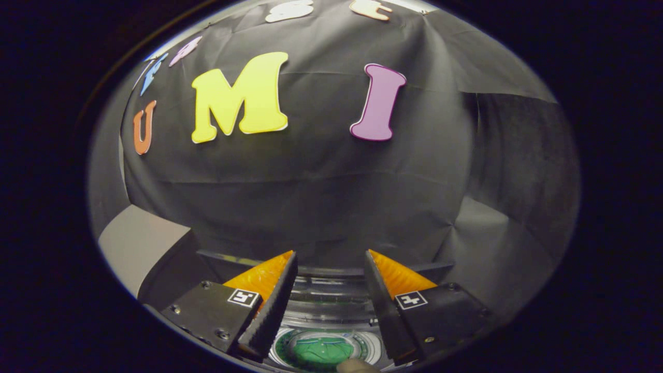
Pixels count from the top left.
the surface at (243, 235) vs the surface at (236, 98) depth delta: 28.8cm
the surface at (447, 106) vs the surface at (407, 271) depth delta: 28.3cm
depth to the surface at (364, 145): 49.8cm
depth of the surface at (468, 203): 44.4cm
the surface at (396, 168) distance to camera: 53.9cm
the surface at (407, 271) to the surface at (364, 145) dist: 45.8cm
